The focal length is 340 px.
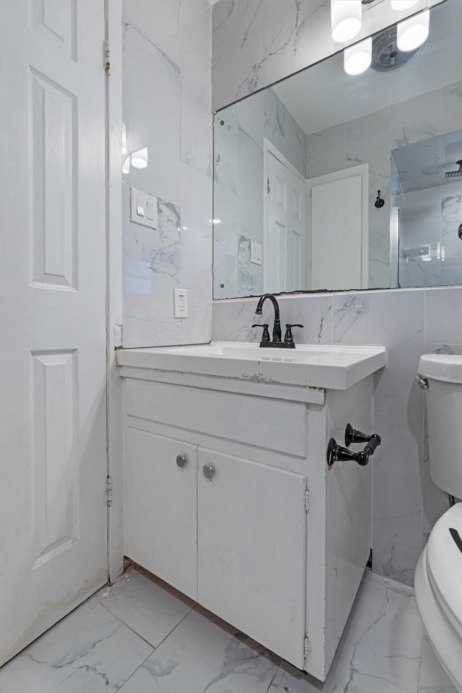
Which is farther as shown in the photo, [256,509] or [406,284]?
[406,284]

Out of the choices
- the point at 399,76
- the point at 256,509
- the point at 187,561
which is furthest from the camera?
the point at 399,76

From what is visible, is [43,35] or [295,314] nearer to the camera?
[43,35]

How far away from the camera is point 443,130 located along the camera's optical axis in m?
1.11

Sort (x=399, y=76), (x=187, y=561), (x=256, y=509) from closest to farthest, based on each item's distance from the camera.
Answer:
(x=256, y=509), (x=187, y=561), (x=399, y=76)

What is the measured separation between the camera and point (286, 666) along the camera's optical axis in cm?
90

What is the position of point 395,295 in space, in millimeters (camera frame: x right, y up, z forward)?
(562, 173, 1161)

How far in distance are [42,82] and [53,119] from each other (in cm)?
9

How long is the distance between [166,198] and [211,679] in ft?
5.03

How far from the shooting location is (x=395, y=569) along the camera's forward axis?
3.92 feet

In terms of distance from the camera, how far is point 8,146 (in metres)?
0.88

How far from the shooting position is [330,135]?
1.34 metres

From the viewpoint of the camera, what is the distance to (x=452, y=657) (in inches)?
22.1

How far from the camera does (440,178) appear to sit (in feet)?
3.68

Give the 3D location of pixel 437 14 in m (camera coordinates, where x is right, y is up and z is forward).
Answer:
(0.67, 1.07, 1.10)

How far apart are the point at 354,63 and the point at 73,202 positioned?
1140 millimetres

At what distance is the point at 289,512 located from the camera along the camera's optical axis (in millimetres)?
794

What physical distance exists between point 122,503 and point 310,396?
0.85m

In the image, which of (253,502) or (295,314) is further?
(295,314)

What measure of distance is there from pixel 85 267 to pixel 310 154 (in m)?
0.99

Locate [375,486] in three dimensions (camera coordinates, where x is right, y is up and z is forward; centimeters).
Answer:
(52, -50, 122)

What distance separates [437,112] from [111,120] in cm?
108

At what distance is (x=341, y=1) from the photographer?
3.85 ft
